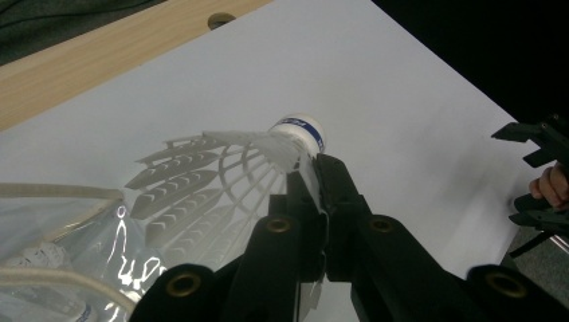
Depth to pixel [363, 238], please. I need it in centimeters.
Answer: 6.8 centimeters
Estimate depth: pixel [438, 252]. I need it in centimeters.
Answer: 35.6 centimeters
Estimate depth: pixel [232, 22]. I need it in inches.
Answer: 17.2 inches
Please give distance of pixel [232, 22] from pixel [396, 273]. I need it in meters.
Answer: 0.456 meters
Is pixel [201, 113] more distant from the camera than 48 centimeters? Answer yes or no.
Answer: no
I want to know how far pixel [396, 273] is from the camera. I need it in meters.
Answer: 0.056 meters
